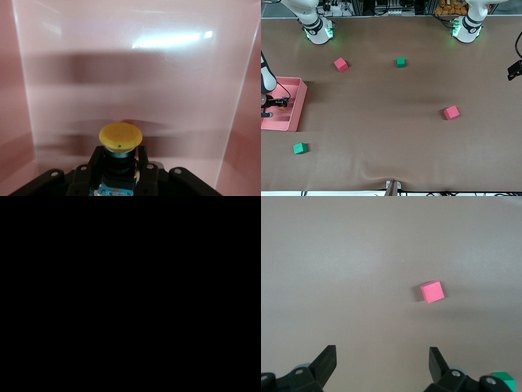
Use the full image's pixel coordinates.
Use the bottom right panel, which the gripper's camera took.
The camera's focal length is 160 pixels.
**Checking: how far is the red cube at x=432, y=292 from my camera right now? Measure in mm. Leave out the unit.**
533

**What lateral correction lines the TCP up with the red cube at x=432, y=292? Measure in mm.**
right: 144

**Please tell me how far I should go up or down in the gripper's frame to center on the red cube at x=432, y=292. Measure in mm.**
up: 42

